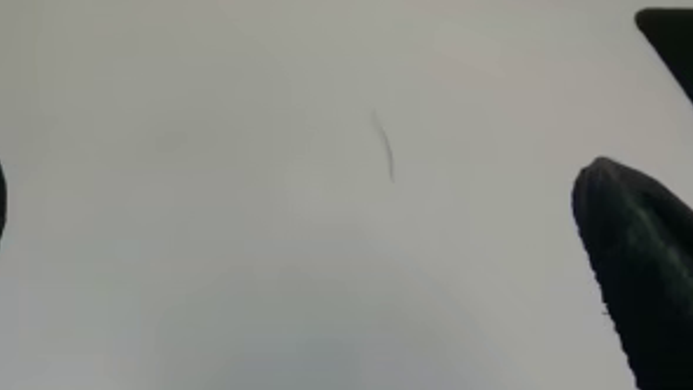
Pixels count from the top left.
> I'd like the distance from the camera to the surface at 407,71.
about 511 mm
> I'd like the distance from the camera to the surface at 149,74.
about 470 mm
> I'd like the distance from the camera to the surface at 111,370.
about 320 mm
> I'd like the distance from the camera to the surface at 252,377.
about 331 mm
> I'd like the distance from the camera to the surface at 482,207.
about 431 mm
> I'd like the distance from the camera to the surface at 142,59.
about 479 mm
